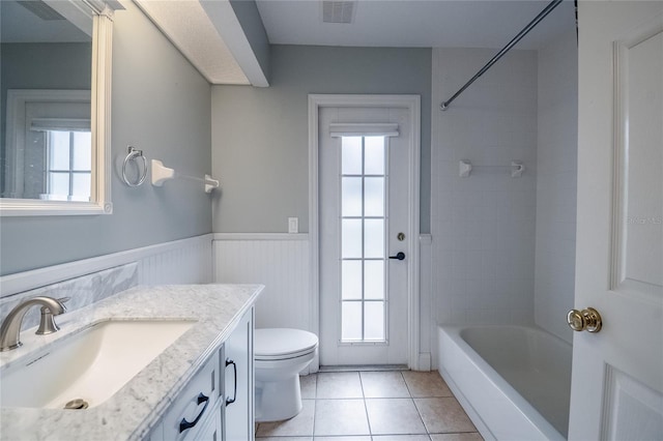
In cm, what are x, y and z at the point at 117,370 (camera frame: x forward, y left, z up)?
(84, 60, -42)

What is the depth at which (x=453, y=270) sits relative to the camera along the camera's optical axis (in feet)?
7.24

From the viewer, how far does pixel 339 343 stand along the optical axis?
225cm

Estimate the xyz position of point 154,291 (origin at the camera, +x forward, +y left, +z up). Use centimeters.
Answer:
(119, 70, -28)

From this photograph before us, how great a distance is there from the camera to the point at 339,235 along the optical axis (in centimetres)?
225

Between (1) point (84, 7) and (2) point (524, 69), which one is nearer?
(1) point (84, 7)

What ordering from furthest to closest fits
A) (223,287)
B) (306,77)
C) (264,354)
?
1. (306,77)
2. (264,354)
3. (223,287)

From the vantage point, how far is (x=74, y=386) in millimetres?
777

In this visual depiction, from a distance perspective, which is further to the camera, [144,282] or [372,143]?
[372,143]

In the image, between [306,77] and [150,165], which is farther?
[306,77]

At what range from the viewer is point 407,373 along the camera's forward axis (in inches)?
85.6

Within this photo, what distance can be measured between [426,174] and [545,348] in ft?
4.73

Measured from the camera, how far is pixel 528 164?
7.25 ft

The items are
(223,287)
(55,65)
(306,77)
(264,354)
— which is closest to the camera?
(55,65)

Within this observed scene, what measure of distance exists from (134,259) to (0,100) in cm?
70

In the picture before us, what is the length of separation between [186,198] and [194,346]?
1245 mm

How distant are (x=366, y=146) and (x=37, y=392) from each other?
204cm

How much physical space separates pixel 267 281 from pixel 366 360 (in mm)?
950

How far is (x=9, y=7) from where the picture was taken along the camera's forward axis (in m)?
0.76

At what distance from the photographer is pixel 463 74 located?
2.20 metres

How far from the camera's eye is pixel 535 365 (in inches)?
81.7

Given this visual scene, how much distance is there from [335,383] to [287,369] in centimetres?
58

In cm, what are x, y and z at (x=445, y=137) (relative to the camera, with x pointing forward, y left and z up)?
(218, -83, 61)
